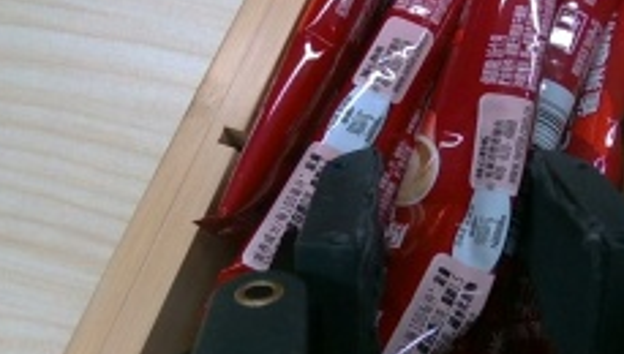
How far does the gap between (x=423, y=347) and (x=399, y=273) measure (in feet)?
0.035

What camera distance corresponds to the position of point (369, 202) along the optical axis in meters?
0.078

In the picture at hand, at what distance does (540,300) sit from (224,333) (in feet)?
0.148

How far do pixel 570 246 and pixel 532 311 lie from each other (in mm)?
23

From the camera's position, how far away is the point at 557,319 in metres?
0.076

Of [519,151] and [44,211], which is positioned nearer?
[519,151]

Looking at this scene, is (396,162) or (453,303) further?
(396,162)

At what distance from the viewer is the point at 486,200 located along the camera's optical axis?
81 millimetres

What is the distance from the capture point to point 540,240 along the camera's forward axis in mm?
80

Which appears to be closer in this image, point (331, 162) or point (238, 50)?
point (331, 162)

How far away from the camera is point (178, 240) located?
105 mm

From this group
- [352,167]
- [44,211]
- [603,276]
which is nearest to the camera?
[603,276]

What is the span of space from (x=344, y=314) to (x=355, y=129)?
0.044 meters

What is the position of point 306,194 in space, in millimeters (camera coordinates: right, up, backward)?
(0, -3, -93)

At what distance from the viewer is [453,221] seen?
84mm

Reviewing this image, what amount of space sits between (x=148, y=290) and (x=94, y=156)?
0.359 ft

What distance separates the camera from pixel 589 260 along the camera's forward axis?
0.214 feet

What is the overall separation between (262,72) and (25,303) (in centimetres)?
11.9

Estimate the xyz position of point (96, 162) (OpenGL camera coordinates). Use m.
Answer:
(-0.067, 0.005, -0.200)

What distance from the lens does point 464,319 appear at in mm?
79

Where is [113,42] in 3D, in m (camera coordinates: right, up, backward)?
(-0.067, 0.047, -0.215)

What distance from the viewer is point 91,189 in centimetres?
19.7

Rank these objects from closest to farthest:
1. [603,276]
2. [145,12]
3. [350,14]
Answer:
[603,276]
[350,14]
[145,12]
